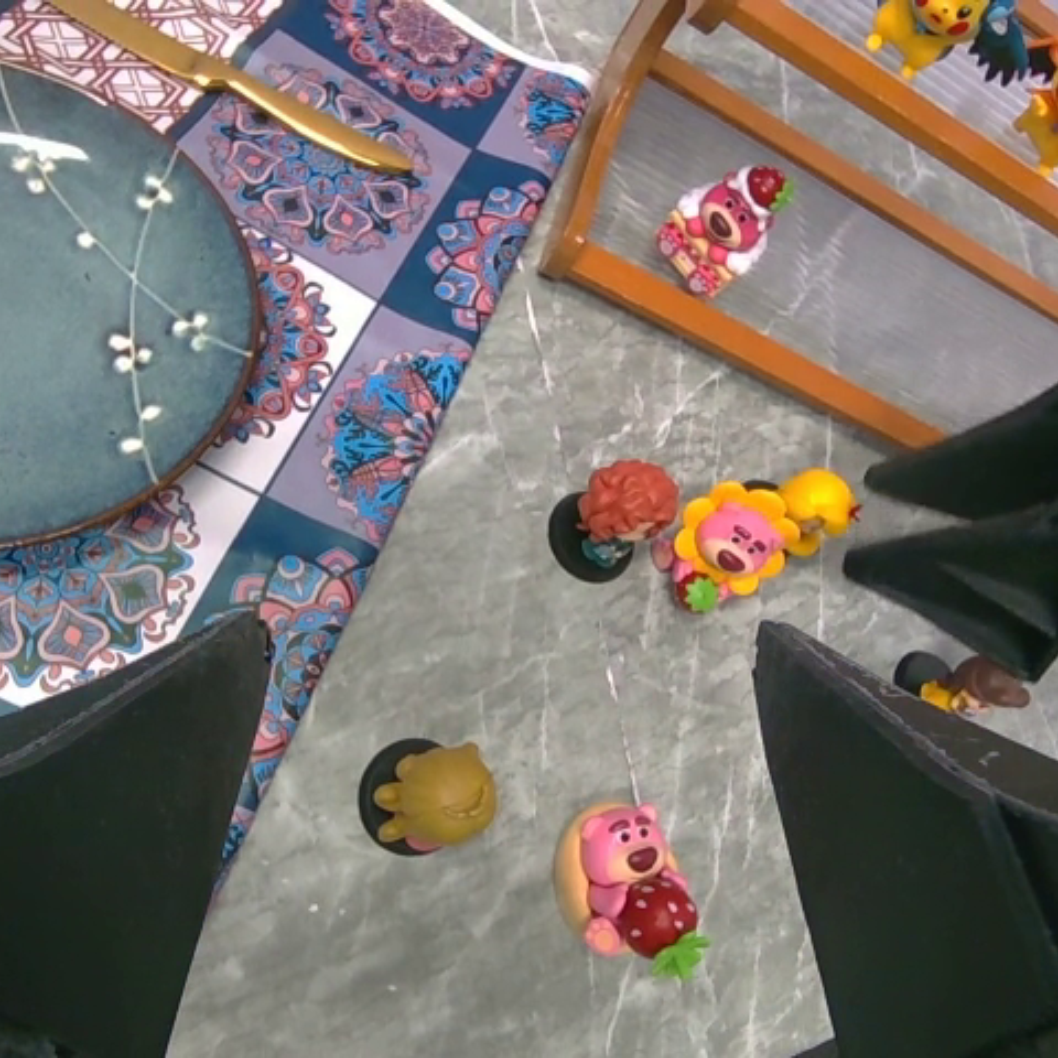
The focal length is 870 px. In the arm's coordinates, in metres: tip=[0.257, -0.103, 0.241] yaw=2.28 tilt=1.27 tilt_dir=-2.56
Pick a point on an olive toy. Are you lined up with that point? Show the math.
Olive toy: pixel (426, 794)
Going straight down, the gripper lands at: (302, 762)
Gap right in the picture ≈ 0.038 m
Gap up in the picture ≈ -0.014 m
Picture right, in the arm's axes = (cos(yaw), sin(yaw)) = (cos(2.28), sin(2.28)) = (-0.651, 0.759)
Picture up, in the arm's axes = (-sin(yaw), cos(yaw)) = (-0.759, -0.651)
Move = gap right × picture right + gap up × picture up = 0.038 × (-0.651, 0.759) + (-0.014) × (-0.759, -0.651) = (-0.014, 0.038) m
New position = tip + move = (0.257, -0.103) + (-0.014, 0.038) = (0.243, -0.065) m
Length of the move = √((-0.014)² + 0.038²) = 0.040 m
Lined up (within 0.02 m)? 0.040 ≥ 0.02, so no
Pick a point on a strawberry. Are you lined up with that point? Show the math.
Strawberry: pixel (631, 871)
Going straight down, the gripper lands at: (302, 762)
Gap right in the picture ≈ 0.129 m
Gap up in the picture ≈ -0.040 m
Picture right, in the arm's axes = (cos(yaw), sin(yaw)) = (cos(2.28), sin(2.28)) = (-0.651, 0.759)
Picture up, in the arm's axes = (-sin(yaw), cos(yaw)) = (-0.759, -0.651)
Move = gap right × picture right + gap up × picture up = 0.129 × (-0.651, 0.759) + (-0.040) × (-0.759, -0.651) = (-0.054, 0.124) m
New position = tip + move = (0.257, -0.103) + (-0.054, 0.124) = (0.203, 0.021) m
Length of the move = √((-0.054)² + 0.124²) = 0.135 m
Lined up (within 0.02 m)? 0.135 ≥ 0.02, so no
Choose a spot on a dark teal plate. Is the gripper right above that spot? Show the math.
Dark teal plate: pixel (18, 287)
Going straight down, the gripper lands at: (302, 762)
Gap right in the picture ≈ -0.137 m
Gap up in the picture ≈ 0.178 m
Picture right, in the arm's axes = (cos(yaw), sin(yaw)) = (cos(2.28), sin(2.28)) = (-0.651, 0.759)
Picture up, in the arm's axes = (-sin(yaw), cos(yaw)) = (-0.759, -0.651)
Move = gap right × picture right + gap up × picture up = -0.137 × (-0.651, 0.759) + 0.178 × (-0.759, -0.651) = (-0.046, -0.220) m
New position = tip + move = (0.257, -0.103) + (-0.046, -0.220) = (0.211, -0.323) m
Length of the move = √((-0.046)² + (-0.220)²) = 0.225 m
Lined up (within 0.02 m)? 0.225 ≥ 0.02, so no
